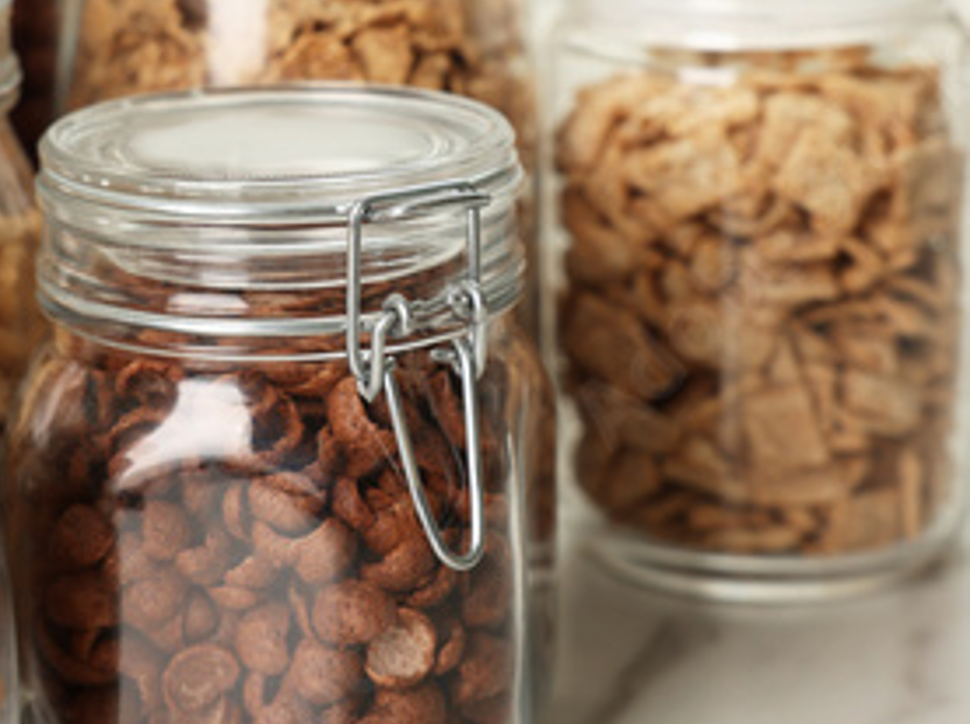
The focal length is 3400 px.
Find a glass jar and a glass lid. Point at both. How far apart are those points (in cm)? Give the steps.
Glass jar: pixel (278, 473), depth ~ 65.1 cm
Glass lid: pixel (278, 190), depth ~ 65.1 cm
Offset across the image ~ 5.4 cm
Depth offset = 65.1 - 65.1 = 0.0 cm
Total distance = sqrt(offset across the image**2 + depth offset**2) = sqrt(5.4**2 + 0.0**2) = 5.4 cm
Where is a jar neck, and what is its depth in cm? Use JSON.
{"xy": [274, 285], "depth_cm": 65.3}
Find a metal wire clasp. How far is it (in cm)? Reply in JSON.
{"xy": [449, 355], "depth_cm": 66.8}
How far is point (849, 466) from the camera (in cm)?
79.5
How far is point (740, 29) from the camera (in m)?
0.794
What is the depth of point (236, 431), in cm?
65.4
